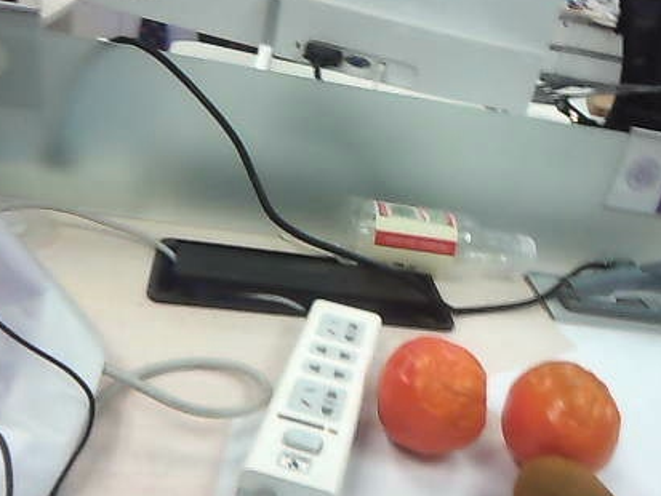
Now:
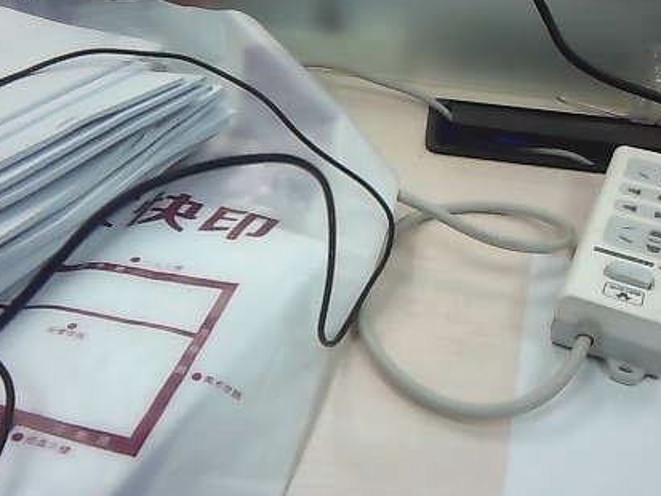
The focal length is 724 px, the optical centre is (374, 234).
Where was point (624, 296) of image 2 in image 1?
[295, 465]
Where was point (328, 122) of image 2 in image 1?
[36, 295]
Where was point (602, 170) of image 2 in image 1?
[307, 314]
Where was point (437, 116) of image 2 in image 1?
[162, 259]
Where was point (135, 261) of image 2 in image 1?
out of view
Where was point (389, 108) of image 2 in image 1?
[115, 250]
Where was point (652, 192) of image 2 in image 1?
[335, 350]
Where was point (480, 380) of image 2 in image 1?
out of view
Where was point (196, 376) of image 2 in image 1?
out of view
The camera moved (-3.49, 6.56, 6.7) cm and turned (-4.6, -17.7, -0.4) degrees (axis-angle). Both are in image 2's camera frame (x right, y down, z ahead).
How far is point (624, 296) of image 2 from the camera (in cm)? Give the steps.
Same point in image 1: (295, 465)
Lens distortion: small
With the camera's turn undone = (295, 465) rotated by (4.6, 17.7, 0.4) degrees = (519, 405)
Disparity in y = 405 − 296 = 109 px
Pixels from centre = 405 − 234 = 171 px
Depth = (focal length × move down − pixels from centre × move ahead) ÷ disparity = (724 × 6.56 − 171 × 6.7) ÷ 109 = (4749.44 − 1145.7) ÷ 109 = 3603.74 ÷ 109 = 33.1 cm
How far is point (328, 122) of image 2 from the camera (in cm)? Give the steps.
Same point in image 1: (36, 295)
Lens distortion: small
With the camera's turn undone = (36, 295) rotated by (4.6, 17.7, 0.4) degrees = (281, 232)
Disparity in y = 232 − 122 = 110 px
Pixels from centre = 232 − 234 = -2 px
Depth = (focal length × move down − pixels from centre × move ahead) ÷ disparity = (724 × 6.56 − (-2) × 6.7) ÷ 110 = (4749.44 − (-13.4)) ÷ 110 = 4762.84 ÷ 110 = 43.3 cm
